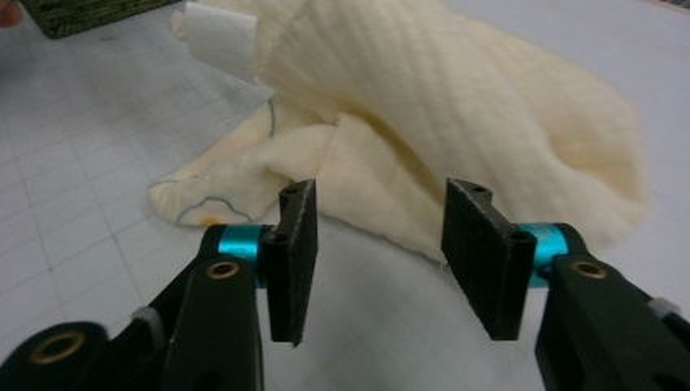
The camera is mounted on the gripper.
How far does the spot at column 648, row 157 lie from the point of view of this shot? Approximately 6.9 in
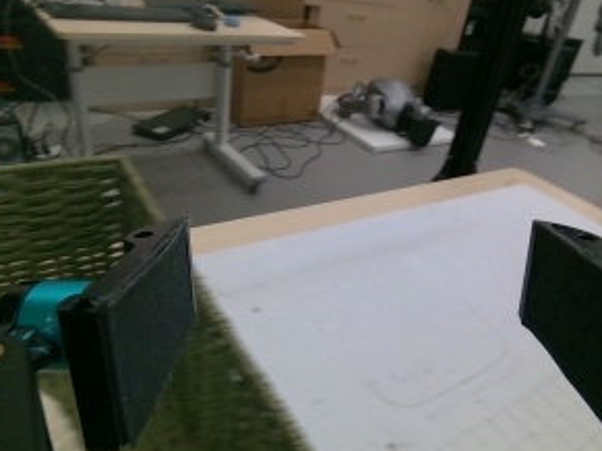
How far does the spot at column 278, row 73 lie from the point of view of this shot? Approximately 97.1 in
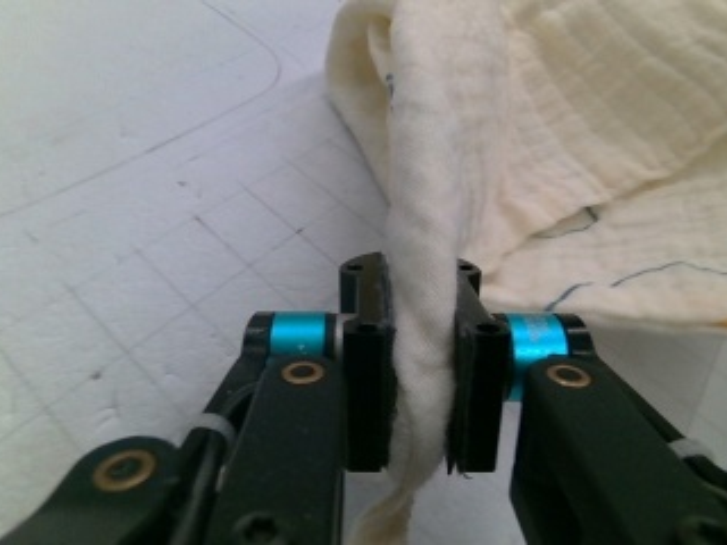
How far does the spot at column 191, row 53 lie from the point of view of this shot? Approximately 7.8 in
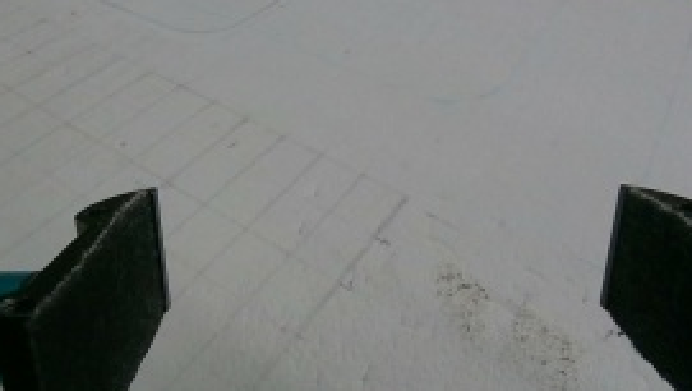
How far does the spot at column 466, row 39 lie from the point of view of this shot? Approximately 11.6 in
